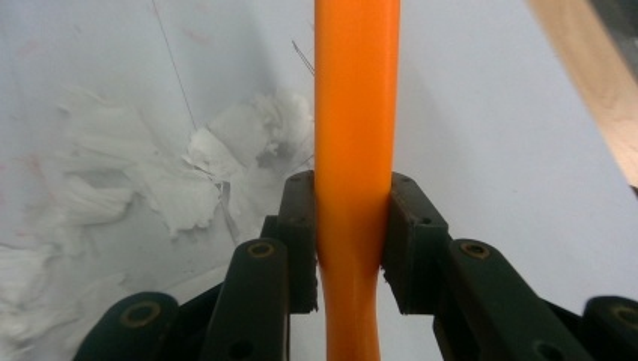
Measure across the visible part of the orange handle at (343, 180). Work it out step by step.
Real size: about 2.0 cm
Edges: (316, 180), (390, 180)
Size in the image = 390 - 316 = 74 px
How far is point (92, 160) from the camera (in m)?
0.20
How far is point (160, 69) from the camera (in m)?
0.22
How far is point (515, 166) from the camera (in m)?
0.25
